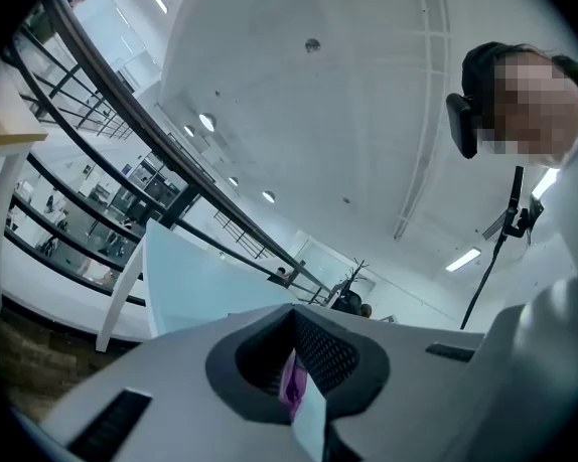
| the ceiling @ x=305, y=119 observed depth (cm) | 250 |
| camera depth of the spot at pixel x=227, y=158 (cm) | 523 |
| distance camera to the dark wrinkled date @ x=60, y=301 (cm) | Not in frame |
